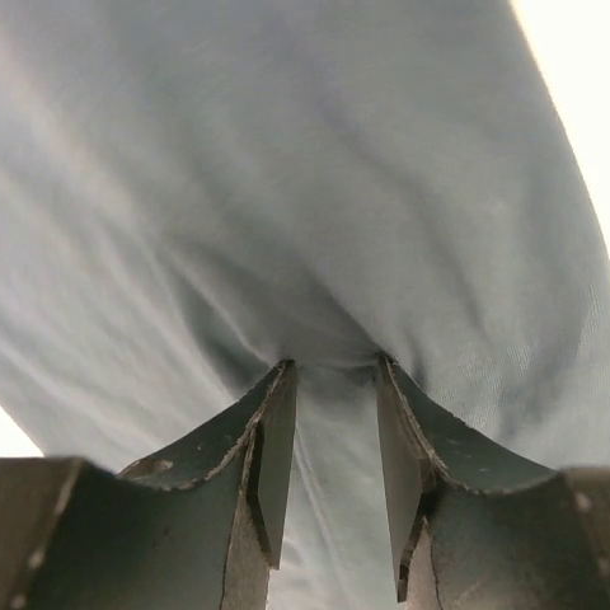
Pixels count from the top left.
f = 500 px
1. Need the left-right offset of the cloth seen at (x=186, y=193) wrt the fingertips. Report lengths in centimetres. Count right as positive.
-4.1
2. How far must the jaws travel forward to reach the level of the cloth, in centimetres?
3.0
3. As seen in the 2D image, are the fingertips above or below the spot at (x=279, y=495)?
above
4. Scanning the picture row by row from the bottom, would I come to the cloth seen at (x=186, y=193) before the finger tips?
no
